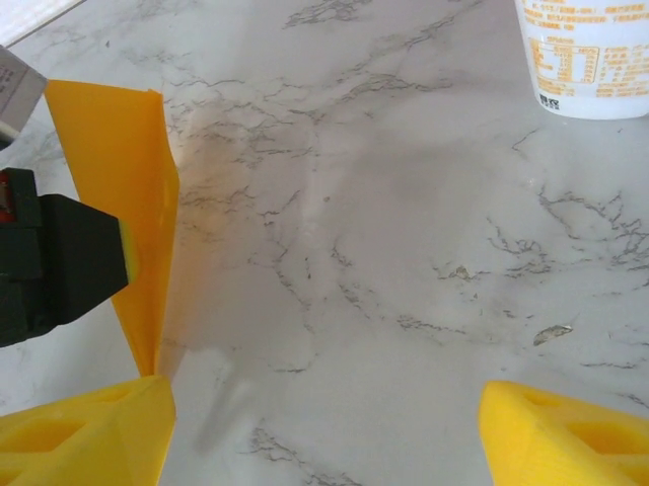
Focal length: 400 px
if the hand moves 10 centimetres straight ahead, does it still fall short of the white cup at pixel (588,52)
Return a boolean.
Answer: false
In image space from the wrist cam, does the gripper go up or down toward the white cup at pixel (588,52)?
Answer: up
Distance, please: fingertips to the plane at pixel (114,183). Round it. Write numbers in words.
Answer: nineteen centimetres
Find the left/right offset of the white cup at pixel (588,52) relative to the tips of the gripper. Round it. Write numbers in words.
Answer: right nine centimetres
